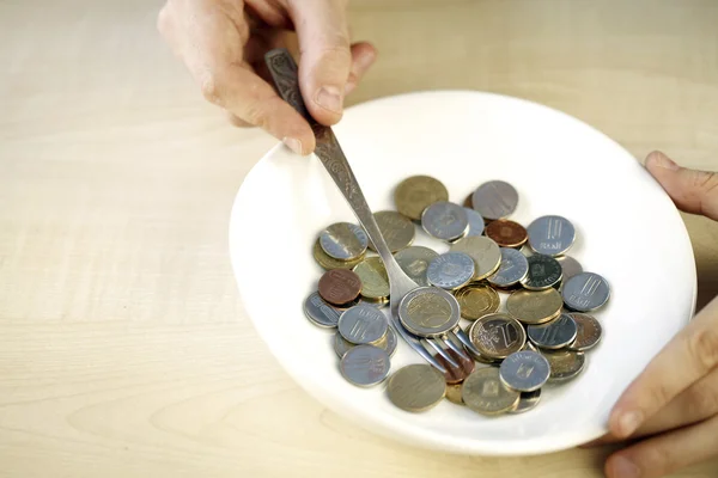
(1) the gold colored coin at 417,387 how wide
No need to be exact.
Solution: 23 mm
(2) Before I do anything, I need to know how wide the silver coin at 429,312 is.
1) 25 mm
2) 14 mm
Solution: 1) 25 mm
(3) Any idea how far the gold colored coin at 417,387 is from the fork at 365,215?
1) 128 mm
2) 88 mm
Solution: 2) 88 mm
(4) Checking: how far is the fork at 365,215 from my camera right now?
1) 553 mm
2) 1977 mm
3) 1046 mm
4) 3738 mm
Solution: 1) 553 mm
